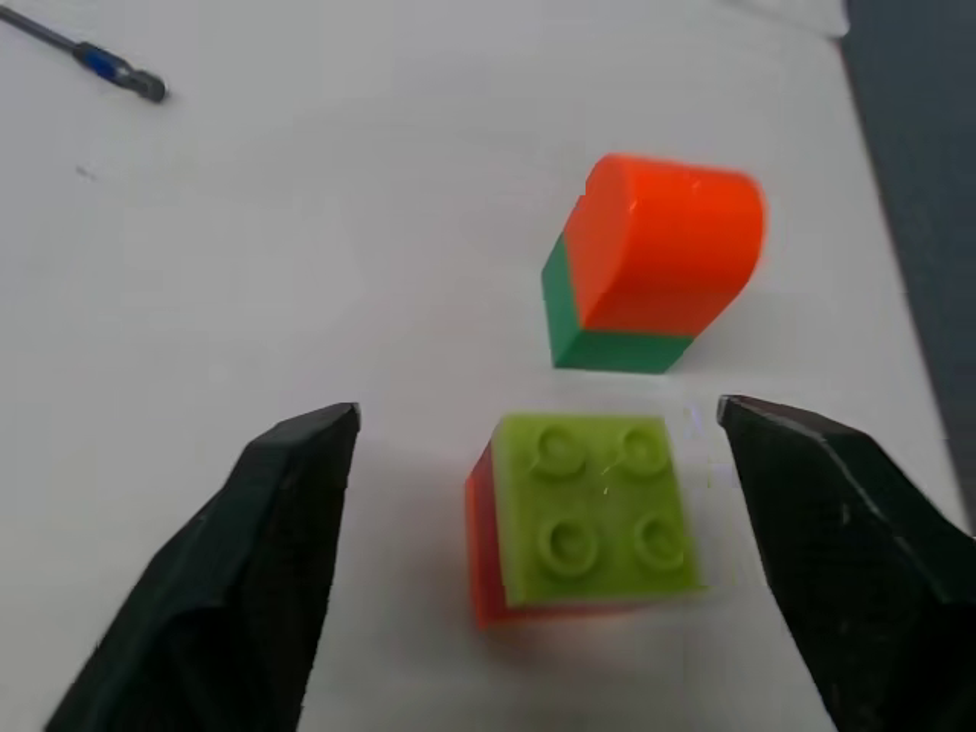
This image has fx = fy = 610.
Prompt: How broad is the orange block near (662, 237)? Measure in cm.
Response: 4.7 cm

